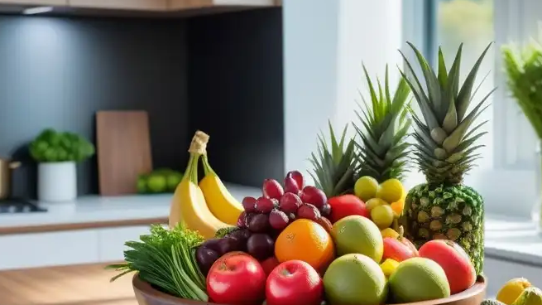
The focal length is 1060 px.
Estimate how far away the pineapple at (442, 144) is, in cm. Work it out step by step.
Opposite edges: (462, 43), (465, 251)
Actual size ≈ 33.5 cm
Size in pixels = √((465 - 462)² + (251 - 43)²) = 208 px
Distance = focal length · actual size / size in pixels = 1060 · 33.5 / 208 = 170.7 cm
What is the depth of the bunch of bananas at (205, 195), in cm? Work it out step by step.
Opposite edges: (204, 132), (172, 227)
Actual size ≈ 17.9 cm
Size in pixels = √((204 - 172)² + (227 - 132)²) = 100 px
Distance = focal length · actual size / size in pixels = 1060 · 17.9 / 100 = 189.7 cm
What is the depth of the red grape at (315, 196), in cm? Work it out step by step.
Opposite edges: (301, 191), (327, 202)
Actual size ≈ 3.8 cm
Size in pixels = √((327 - 301)² + (202 - 191)²) = 28 px
Distance = focal length · actual size / size in pixels = 1060 · 3.8 / 28 = 143.9 cm
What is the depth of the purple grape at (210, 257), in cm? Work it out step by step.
Opposite edges: (216, 246), (199, 268)
Actual size ≈ 3.4 cm
Size in pixels = √((216 - 199)² + (268 - 246)²) = 28 px
Distance = focal length · actual size / size in pixels = 1060 · 3.4 / 28 = 128.7 cm
